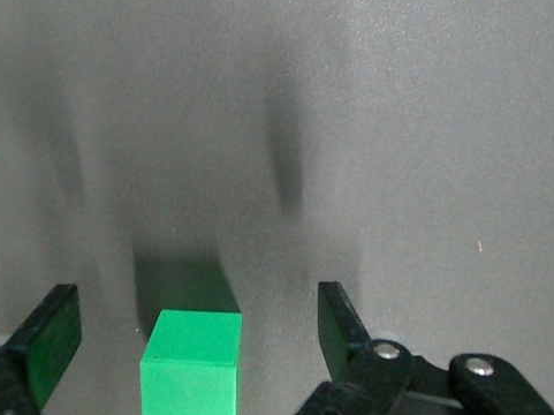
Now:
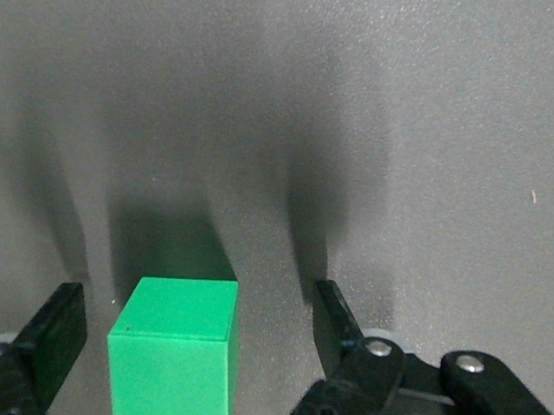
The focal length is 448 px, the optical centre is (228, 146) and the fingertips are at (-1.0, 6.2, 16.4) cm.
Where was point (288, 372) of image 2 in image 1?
[280, 385]
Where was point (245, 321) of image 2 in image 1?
[248, 347]
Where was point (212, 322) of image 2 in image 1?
[222, 350]
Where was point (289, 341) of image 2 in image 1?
[283, 361]
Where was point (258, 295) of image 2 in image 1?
[258, 324]
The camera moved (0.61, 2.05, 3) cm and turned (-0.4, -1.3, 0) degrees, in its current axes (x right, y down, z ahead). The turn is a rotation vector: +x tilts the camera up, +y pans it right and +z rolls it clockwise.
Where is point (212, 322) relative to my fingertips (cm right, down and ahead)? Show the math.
In image 1: (222, 350)
Lens distortion: small
Corrected for the turn = (222, 350) rotated by (0.4, 1.3, 0) degrees = (232, 346)
Disparity in y = 346 - 322 = 24 px
Pixels from centre = 346 - 146 = 200 px
Depth = (focal length * move down - pixels from centre * move ahead) / disparity = (448 * 2.05 - 200 * 3) / 24 = (918.4 - 600) / 24 = 318.4 / 24 = 13.3 cm
Right of the camera = (x - centre x) * depth / focal length = (212 - 228) * 13.3 / 448 = -0.5 cm
Down from the camera = (y - centre y) * depth / focal length = (322 - 146) * 13.3 / 448 = 5.2 cm
From the fingertips = (right, down, depth) - fingertips = (-0.5, 5.2, 13.3) - (-1.0, 6.2, 16.4) = (0.5, -1.0, -3.1) cm
If I closed now, would that point be between the fingertips? maybe
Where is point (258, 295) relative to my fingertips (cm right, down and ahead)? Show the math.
In image 1: (258, 324)
Lens distortion: small
Corrected for the turn = (258, 324) rotated by (0.4, 1.3, 0) degrees = (268, 321)
Disparity in y = 321 - 295 = 26 px
Pixels from centre = 321 - 146 = 175 px
Depth = (focal length * move down - pixels from centre * move ahead) / disparity = (448 * 2.05 - 175 * 3) / 26 = (918.4 - 525) / 26 = 393.4 / 26 = 15.1 cm
Right of the camera = (x - centre x) * depth / focal length = (258 - 228) * 15.1 / 448 = 1.0 cm
Down from the camera = (y - centre y) * depth / focal length = (295 - 146) * 15.1 / 448 = 5.0 cm
From the fingertips = (right, down, depth) - fingertips = (1.0, 5.0, 15.1) - (-1.0, 6.2, 16.4) = (2.0, -1.2, -1.3) cm
If I closed now, would that point be between the fingertips? maybe
